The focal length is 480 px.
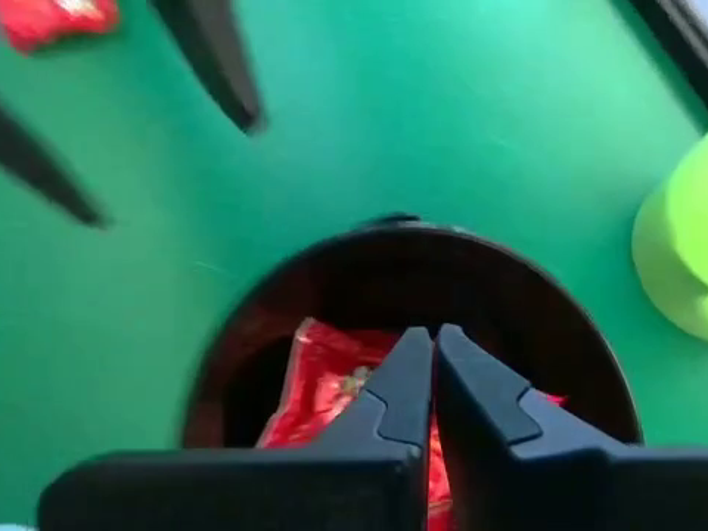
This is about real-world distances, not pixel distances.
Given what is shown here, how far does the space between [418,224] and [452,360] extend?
86mm

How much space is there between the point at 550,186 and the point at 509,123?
0.168 feet

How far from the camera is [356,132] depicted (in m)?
0.31

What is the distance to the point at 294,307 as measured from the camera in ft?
0.63

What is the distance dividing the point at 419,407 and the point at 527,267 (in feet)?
0.35

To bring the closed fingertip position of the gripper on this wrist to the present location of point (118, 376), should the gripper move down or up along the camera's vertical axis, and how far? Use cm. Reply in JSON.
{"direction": "down", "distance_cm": 4.1}

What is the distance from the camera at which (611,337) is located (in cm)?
26.9

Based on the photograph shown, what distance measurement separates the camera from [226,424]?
177 millimetres

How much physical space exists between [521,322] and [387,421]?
5.40 inches

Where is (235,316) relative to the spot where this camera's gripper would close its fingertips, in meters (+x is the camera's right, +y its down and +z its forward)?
(-0.057, -0.002, 0.047)

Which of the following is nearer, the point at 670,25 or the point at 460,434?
the point at 460,434

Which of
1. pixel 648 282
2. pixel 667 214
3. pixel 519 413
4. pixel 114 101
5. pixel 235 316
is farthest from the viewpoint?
pixel 114 101

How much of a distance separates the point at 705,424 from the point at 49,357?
36.4 cm

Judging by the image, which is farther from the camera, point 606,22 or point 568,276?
point 606,22

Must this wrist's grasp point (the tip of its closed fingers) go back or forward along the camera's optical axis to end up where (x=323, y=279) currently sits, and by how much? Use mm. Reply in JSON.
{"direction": "forward", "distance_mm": 79}

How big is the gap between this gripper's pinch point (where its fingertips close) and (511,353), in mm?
109

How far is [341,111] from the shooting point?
31.1cm

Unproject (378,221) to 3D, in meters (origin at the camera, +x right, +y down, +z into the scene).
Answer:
(0.016, -0.026, 0.290)

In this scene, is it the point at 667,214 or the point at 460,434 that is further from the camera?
the point at 667,214

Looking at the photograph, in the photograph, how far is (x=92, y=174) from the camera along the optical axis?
298mm

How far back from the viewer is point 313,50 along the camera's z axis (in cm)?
32.5

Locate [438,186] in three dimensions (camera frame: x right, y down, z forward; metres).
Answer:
(0.054, -0.050, 0.296)

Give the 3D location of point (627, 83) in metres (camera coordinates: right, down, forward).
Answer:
(0.193, -0.128, 0.319)

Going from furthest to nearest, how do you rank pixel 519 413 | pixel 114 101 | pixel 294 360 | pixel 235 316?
1. pixel 114 101
2. pixel 294 360
3. pixel 235 316
4. pixel 519 413

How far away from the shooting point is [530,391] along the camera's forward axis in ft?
0.23

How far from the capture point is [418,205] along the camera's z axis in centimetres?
29.2

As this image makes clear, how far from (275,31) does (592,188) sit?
9.32 inches
